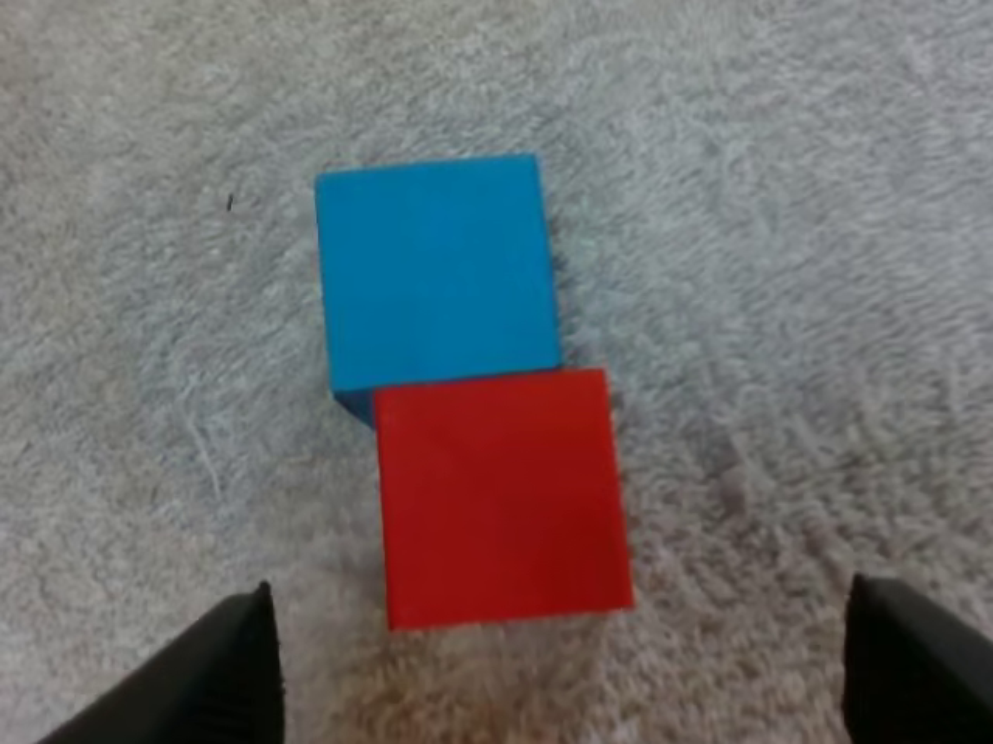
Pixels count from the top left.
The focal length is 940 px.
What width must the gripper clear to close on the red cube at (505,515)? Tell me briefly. I'd estimate 3.8 cm.
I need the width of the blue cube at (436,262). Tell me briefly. About 3.9 cm, judging by the image.
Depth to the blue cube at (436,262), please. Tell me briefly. It's roughly 16.2 cm from the lens.
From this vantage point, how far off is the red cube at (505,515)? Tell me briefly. About 15.0 cm from the camera.
